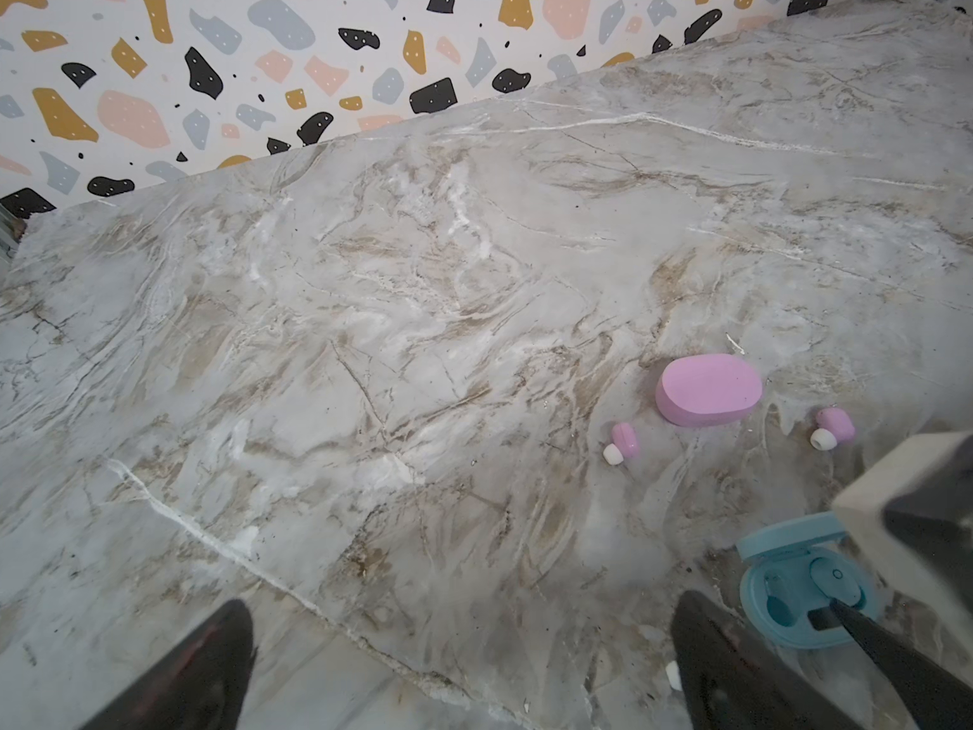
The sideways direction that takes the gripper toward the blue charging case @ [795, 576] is right.
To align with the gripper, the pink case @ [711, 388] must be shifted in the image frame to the left.
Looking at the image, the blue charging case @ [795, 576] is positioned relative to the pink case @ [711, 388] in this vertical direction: down.
